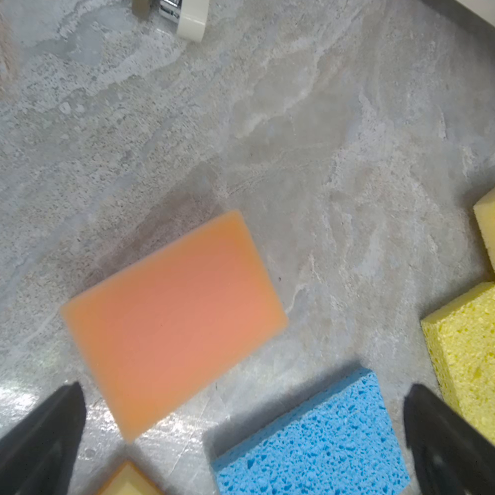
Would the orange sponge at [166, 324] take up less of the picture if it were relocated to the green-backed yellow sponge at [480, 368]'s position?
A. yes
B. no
A
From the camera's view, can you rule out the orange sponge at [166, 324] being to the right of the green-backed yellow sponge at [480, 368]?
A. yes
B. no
A
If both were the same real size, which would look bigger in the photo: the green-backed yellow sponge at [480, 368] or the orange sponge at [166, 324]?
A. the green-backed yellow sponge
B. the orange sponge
B
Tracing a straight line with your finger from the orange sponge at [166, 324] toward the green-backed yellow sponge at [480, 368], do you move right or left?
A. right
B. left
A
